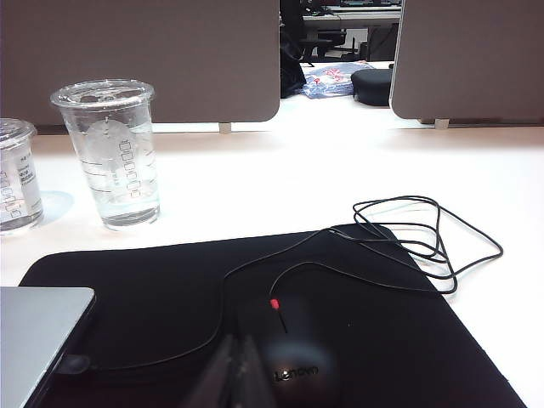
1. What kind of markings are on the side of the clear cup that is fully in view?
Printed measuring lines
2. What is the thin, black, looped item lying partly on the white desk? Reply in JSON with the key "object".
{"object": "cable"}
3. Identify whichever of pixel [201, 163] and pixel [529, 101] lies farther from the camera.
Looks like pixel [529, 101].
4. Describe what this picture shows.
A white desk holds a black mat with a wired computer mouse and its loosely coiled cable on it, next to two clear plastic cups and the corner of a silver device, with grey divider panels behind.
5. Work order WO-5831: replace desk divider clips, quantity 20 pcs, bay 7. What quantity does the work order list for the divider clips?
20 pcs
6. Between pixel [98, 376] and pixel [240, 201], how much farther out is the latter?
That's about 9 inches.
7. Which is the more distant of pixel [71, 223] and the black Lenovo mouse seen at [294, 360]?
That would be pixel [71, 223].
8. Can you tell how far pixel [224, 264] is from the camera?
Looks like 14 inches.
